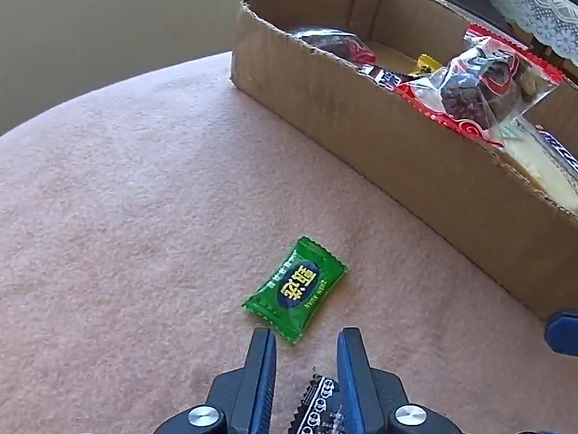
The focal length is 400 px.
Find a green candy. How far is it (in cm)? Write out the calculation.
Location: (287, 303)
Edge pixels: (276, 271), (319, 304)
Apparent size = √((319 - 276)² + (304 - 271)²) = 54 px
Real size ≈ 2.2 cm
Depth = focal length · real size / apparent size = 400 · 2.2 / 54 = 16.3 cm
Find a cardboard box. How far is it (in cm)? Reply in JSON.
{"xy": [541, 253], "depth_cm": 15.2}
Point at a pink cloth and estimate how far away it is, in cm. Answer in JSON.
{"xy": [61, 285], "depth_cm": 14.5}
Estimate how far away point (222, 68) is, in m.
0.262
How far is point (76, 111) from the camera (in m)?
0.209
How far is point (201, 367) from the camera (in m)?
0.137
